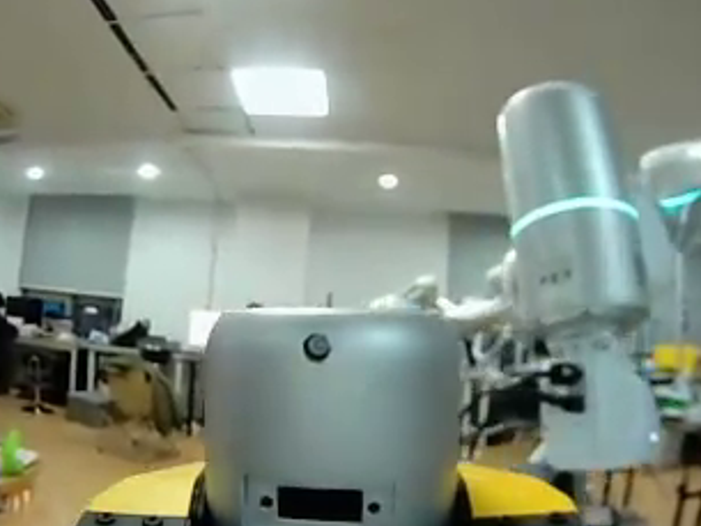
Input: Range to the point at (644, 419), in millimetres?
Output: 257 millimetres
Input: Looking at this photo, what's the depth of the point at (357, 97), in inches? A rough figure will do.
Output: 127 inches
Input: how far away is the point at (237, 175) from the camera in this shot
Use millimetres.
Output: 4517 millimetres
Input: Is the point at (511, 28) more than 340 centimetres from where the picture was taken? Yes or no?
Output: No
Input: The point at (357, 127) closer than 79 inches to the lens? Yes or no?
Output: No
